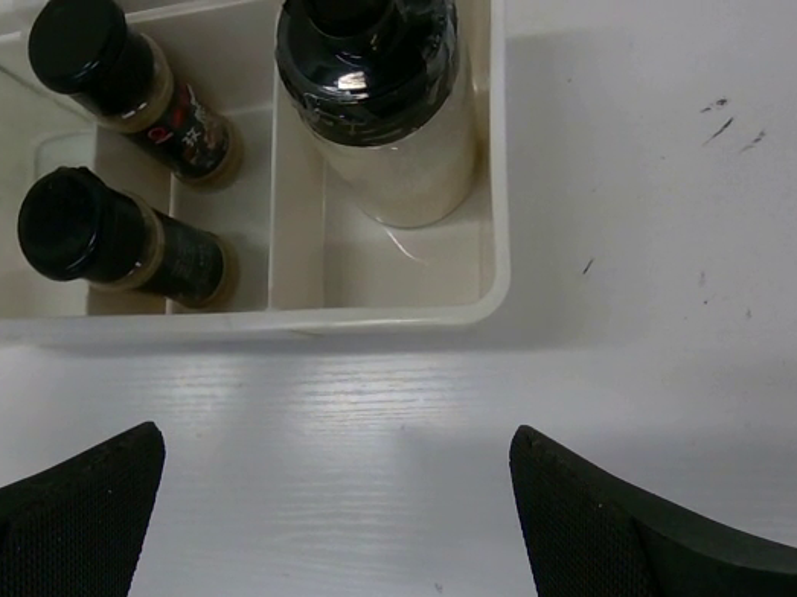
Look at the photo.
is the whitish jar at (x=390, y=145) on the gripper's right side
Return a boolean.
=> True
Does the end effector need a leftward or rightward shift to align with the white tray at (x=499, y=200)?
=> Right.
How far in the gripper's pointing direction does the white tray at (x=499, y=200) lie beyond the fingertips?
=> Approximately 3.1 inches.
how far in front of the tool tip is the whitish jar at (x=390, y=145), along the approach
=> Approximately 4.1 inches.
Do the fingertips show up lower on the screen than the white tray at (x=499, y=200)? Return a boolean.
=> True.
